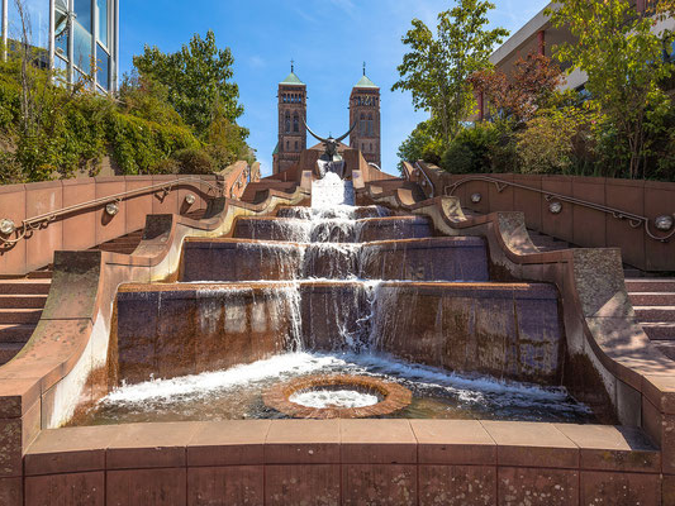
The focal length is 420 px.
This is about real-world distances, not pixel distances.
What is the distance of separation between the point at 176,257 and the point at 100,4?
37.0 m

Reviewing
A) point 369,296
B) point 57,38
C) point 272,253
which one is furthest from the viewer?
point 57,38

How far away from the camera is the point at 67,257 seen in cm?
575

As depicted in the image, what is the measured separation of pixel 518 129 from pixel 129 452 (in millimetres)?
17873

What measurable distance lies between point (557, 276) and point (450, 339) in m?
1.83

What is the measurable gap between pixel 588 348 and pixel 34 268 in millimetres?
10366

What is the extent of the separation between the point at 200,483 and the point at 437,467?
6.01ft

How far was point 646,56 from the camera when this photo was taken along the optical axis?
35.8 feet

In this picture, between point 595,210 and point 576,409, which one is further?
point 595,210

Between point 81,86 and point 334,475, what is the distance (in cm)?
1694

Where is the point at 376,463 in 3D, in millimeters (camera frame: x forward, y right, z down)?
(3257, 303, 1631)

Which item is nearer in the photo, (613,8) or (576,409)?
(576,409)

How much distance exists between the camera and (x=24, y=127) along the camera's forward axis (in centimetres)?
1222

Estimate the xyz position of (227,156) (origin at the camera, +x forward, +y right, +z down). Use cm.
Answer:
(2032, -533, -468)

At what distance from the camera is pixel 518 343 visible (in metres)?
5.92

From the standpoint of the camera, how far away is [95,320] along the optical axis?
5.40m

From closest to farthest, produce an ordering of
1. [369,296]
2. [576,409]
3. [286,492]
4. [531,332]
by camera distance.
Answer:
[286,492], [576,409], [531,332], [369,296]

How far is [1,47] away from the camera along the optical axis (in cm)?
1804

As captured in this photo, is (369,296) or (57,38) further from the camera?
(57,38)

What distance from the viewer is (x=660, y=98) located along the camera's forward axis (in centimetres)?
1109

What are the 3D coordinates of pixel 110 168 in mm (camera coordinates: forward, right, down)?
(15493, -8365, -3103)

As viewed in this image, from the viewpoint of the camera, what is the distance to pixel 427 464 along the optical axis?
3.26 metres

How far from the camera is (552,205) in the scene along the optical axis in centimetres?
1136
